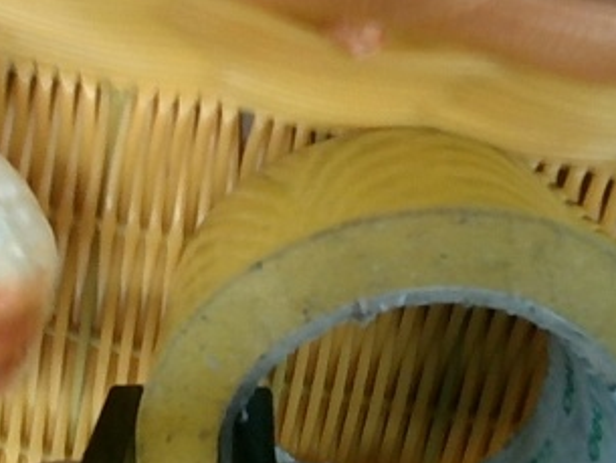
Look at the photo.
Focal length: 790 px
### Who's closer to the camera, pixel <95, 128> or pixel <439, 53>?
Options: pixel <95, 128> | pixel <439, 53>
pixel <439, 53>

### Distance of pixel <182, 25> from the lens?
Options: 0.128 m | 0.086 m
0.128 m

### Which sits further from the lens, pixel <364, 261> or pixel <23, 330>?
Options: pixel <364, 261> | pixel <23, 330>
pixel <23, 330>

### Give the 3D distance separating pixel <277, 201> and pixel <182, 25>.
Options: 0.040 m | 0.086 m
0.040 m

### Between pixel <95, 128> and pixel <439, 53>, what's the distance?
Options: 0.087 m | 0.410 m | 0.189 m
0.087 m

